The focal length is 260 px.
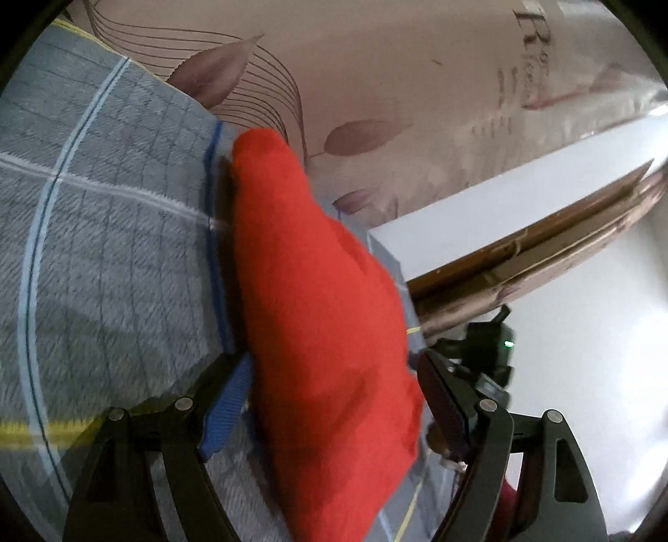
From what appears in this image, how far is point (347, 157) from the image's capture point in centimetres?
25.9

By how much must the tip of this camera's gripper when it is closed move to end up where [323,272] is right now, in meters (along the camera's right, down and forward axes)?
(-0.006, -0.038, 0.001)

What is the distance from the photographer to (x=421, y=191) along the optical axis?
0.378 m

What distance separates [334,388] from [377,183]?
0.933ft

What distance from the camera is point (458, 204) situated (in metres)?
0.470

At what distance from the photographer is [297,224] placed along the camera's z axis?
130 millimetres

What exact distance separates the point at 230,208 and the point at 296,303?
91 mm

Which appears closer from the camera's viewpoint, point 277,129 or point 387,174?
point 277,129

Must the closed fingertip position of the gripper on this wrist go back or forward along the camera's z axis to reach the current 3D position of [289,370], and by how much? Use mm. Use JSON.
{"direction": "back", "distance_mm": 20}

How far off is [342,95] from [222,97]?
0.328 ft

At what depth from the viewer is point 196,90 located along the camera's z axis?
13.6 centimetres

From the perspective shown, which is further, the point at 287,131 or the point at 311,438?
the point at 287,131

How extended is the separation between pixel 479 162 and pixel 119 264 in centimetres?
43.9

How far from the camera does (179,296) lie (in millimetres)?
105

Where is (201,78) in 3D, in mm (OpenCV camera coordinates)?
(-100, -151, 128)

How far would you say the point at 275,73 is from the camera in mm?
147

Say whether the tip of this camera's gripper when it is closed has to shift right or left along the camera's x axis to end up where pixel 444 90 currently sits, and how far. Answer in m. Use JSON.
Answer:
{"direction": "right", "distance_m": 0.102}

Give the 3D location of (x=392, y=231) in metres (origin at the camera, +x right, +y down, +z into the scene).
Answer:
(0.116, -0.094, 0.500)

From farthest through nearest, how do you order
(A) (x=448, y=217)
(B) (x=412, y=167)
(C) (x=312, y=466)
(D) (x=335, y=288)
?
(A) (x=448, y=217) > (B) (x=412, y=167) > (D) (x=335, y=288) > (C) (x=312, y=466)

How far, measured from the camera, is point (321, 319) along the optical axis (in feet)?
0.400

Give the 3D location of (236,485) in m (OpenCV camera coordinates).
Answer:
(-0.046, 0.098, 0.084)

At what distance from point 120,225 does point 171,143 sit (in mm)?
71

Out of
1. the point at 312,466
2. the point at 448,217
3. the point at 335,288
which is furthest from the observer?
the point at 448,217

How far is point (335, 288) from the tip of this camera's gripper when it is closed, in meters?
0.030

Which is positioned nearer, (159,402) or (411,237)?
(159,402)

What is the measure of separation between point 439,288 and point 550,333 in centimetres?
83.2

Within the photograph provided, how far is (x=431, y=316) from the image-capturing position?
44.52 inches
